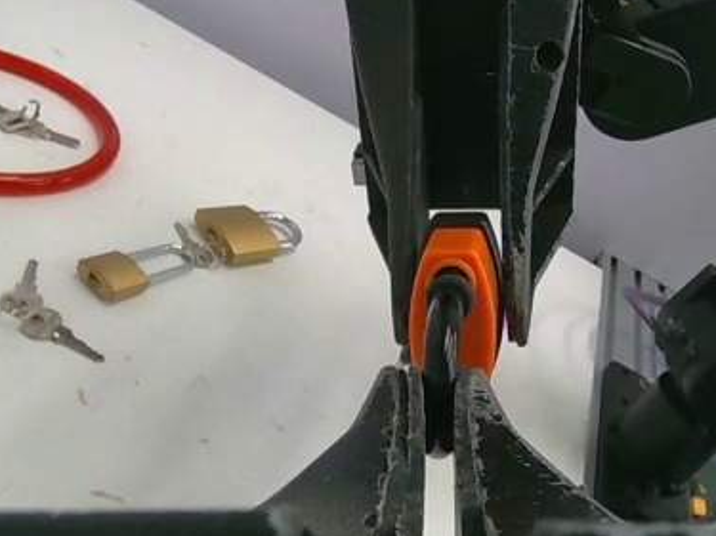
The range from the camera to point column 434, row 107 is 245 mm.
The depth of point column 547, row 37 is 206 mm.
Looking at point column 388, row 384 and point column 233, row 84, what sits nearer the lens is point column 388, row 384.
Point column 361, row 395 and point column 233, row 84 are 374 mm apart.
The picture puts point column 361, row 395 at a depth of 454 mm.
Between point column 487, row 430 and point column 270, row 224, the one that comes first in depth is point column 487, row 430.
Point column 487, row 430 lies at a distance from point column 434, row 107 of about 160 mm.
